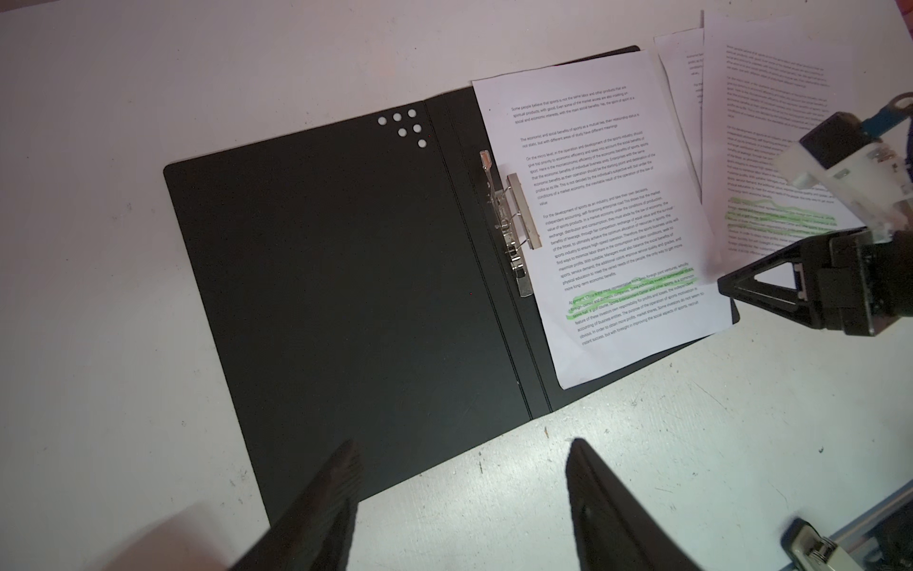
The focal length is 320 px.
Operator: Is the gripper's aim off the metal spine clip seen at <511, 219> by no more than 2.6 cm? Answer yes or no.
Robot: No
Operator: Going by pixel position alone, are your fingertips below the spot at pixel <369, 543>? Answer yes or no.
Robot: No.
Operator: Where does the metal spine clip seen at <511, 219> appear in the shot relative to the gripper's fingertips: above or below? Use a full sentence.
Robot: In the shot, the metal spine clip seen at <511, 219> is above the gripper's fingertips.
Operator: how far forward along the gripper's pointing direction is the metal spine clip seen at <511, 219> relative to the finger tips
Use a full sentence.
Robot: The forward distance from the fingertips along the approach axis to the metal spine clip seen at <511, 219> is 25 cm.
